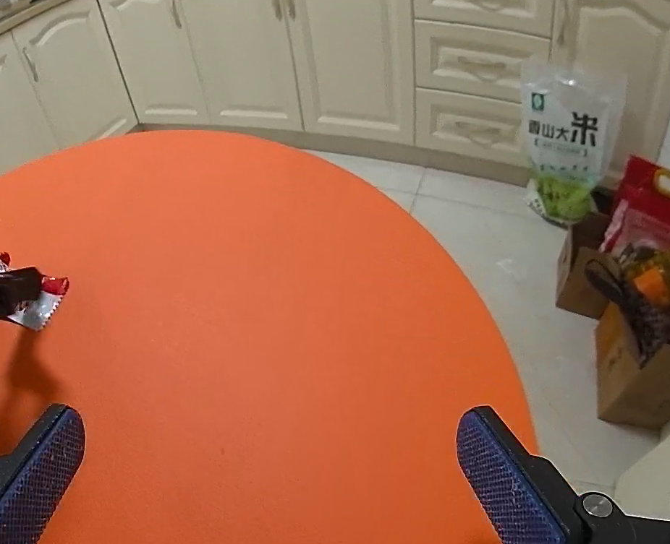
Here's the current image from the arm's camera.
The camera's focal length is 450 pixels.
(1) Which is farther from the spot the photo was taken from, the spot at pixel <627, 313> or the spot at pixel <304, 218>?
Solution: The spot at pixel <627, 313>.
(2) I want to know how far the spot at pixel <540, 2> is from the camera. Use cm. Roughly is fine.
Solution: 96 centimeters.
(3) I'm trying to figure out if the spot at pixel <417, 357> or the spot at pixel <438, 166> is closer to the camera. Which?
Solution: The spot at pixel <417, 357>.
